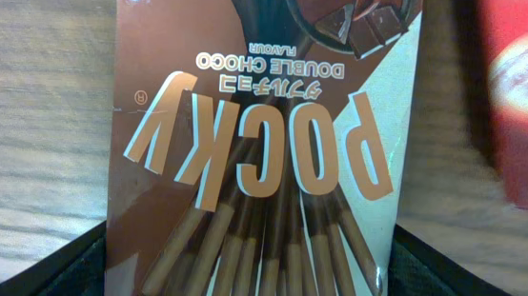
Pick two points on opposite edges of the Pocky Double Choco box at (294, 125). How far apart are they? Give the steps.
Real span ≈ 7.1 cm
Opposite edges: (114, 117), (407, 130)
Span in pixels = √((407 − 114)² + (130 − 117)²) = 293 px
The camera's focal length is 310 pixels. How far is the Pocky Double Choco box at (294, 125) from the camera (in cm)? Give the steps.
Depth = focal length × real span ÷ span in pixels = 310 × 7.1 ÷ 293 = 7.5 cm
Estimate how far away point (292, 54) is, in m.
0.07
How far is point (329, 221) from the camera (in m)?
0.07
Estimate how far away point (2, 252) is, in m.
0.10
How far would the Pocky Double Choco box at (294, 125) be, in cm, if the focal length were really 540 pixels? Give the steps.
Depth = focal length × real span ÷ span in pixels = 540 × 7.1 ÷ 293 = 13.1 cm
